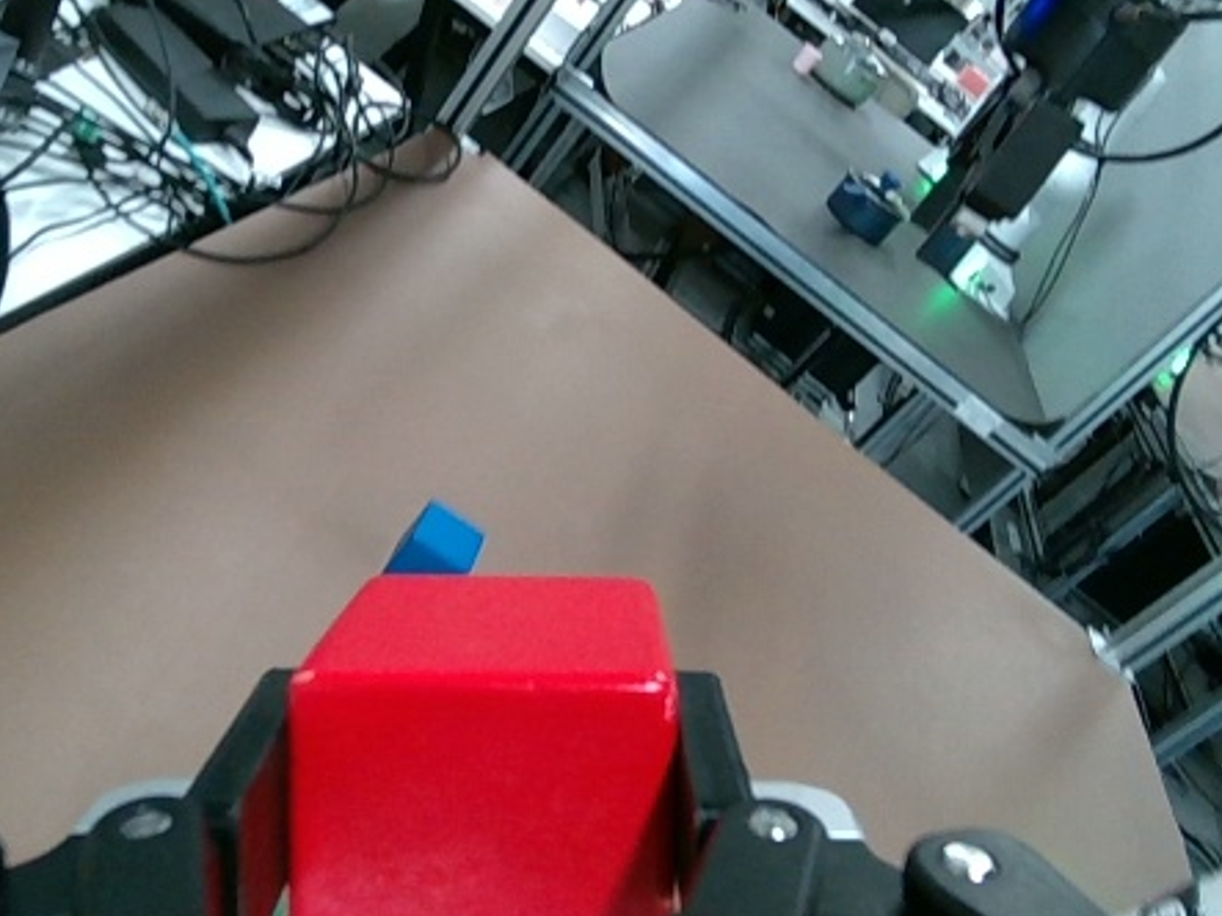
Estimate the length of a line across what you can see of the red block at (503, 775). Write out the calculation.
Physical span ≈ 4.8 cm
Edge pixels: (293, 775), (674, 775)
Span in pixels = 674 − 293 = 381 px
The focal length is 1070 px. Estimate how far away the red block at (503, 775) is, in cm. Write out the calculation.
Depth = focal length × physical span / span in pixels = 1070 × 4.8 / 381 = 13.5 cm
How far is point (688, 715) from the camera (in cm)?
14.2
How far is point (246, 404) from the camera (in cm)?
83.7
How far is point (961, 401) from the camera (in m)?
2.21
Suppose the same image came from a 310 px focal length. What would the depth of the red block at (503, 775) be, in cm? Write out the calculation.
Depth = focal length × physical span / span in pixels = 310 × 4.8 / 381 = 3.9 cm
